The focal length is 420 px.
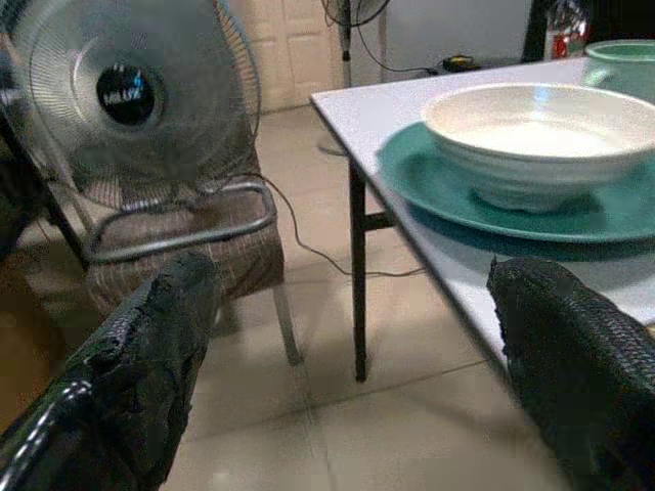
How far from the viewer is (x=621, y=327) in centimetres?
6.4

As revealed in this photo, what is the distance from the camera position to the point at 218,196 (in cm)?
90.3

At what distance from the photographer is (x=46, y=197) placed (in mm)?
964

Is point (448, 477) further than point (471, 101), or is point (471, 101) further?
point (448, 477)

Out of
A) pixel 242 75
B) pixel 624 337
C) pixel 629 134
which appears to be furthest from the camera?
pixel 242 75

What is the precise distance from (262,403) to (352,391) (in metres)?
0.208

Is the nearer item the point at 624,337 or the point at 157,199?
the point at 624,337

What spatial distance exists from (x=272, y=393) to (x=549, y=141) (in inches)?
32.85

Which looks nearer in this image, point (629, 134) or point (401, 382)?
point (629, 134)

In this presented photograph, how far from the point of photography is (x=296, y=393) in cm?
95.3

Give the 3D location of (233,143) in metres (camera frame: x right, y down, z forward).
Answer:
(-0.191, -0.198, 0.845)

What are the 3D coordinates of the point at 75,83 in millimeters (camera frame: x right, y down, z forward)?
(-432, -270, 709)

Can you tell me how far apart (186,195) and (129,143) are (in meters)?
0.160

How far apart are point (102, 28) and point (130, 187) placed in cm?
29.4

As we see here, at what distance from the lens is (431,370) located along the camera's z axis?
0.947m

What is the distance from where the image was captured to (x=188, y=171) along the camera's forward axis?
0.841m

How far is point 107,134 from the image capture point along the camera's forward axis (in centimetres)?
75.1

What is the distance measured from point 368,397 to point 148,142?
0.699 meters

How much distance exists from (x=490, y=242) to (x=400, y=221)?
0.071m

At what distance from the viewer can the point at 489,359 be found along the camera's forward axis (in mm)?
226

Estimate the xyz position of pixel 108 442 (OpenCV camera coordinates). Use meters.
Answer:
(-0.032, 0.029, 0.060)

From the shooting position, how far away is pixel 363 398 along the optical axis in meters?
0.923

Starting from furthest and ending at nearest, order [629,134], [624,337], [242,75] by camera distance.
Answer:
[242,75] → [629,134] → [624,337]
